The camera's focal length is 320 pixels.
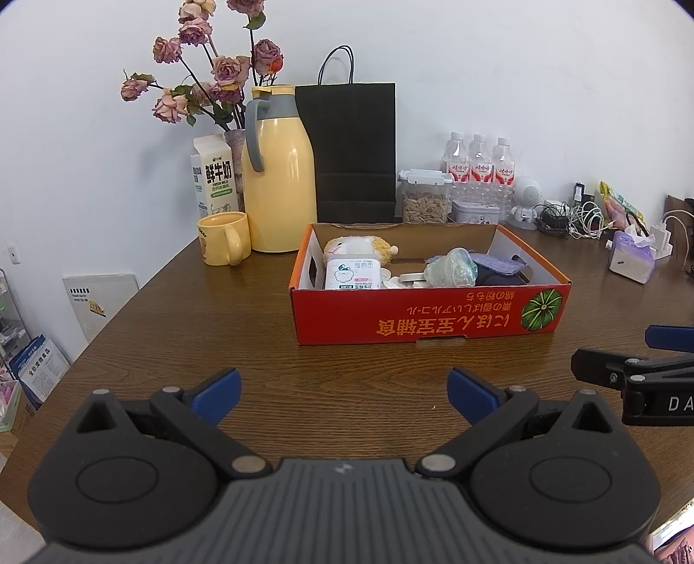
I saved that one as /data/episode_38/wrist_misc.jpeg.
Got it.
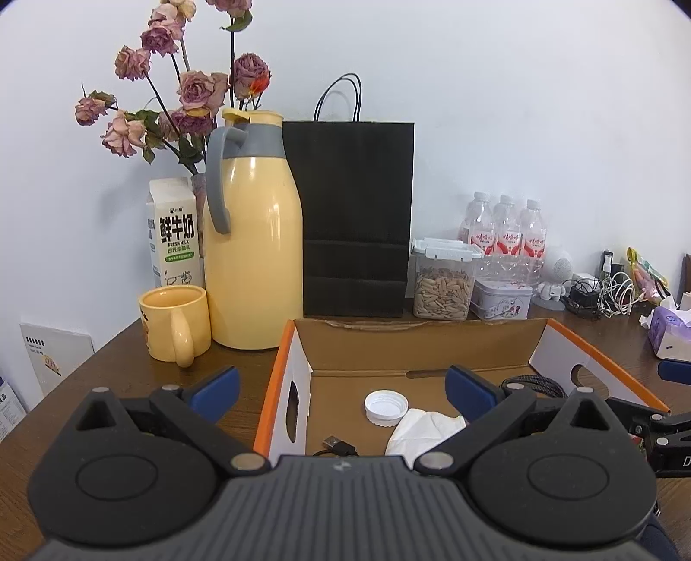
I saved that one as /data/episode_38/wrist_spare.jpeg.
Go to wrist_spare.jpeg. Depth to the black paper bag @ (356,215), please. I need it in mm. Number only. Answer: 507
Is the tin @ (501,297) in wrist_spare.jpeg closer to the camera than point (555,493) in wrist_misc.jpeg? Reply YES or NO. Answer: NO
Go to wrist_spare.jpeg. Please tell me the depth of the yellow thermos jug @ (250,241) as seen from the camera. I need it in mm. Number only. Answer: 372
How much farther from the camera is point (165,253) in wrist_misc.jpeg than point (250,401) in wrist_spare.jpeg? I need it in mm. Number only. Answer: 567
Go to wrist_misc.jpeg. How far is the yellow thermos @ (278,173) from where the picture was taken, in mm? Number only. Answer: 528
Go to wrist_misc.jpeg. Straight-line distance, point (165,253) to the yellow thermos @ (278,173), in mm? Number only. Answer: 560
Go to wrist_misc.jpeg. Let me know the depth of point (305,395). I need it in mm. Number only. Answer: 287
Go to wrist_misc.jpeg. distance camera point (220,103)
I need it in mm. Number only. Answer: 602
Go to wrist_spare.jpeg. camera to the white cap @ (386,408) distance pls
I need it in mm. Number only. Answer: 283
